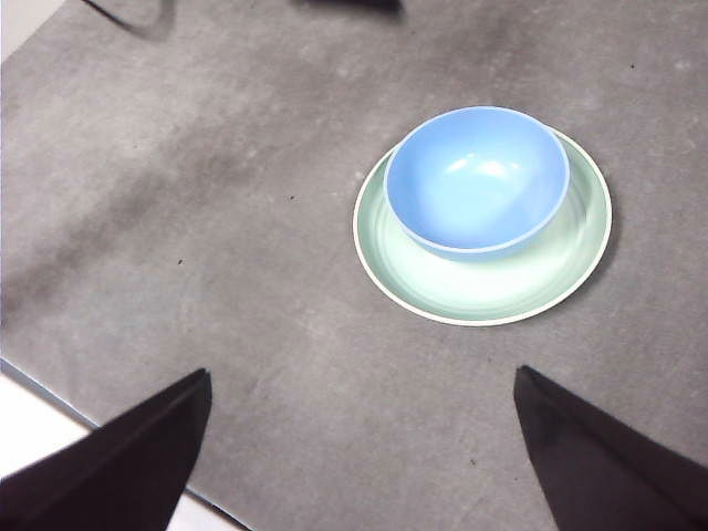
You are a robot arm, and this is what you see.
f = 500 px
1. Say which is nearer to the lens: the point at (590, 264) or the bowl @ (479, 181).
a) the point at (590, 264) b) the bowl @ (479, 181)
a
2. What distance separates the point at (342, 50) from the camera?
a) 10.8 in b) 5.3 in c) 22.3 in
c
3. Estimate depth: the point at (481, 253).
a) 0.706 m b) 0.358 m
b
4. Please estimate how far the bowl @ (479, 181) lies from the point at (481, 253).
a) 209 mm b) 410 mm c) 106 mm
c
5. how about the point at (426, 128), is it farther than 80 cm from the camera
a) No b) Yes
a
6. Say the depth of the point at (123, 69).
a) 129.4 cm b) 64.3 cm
b
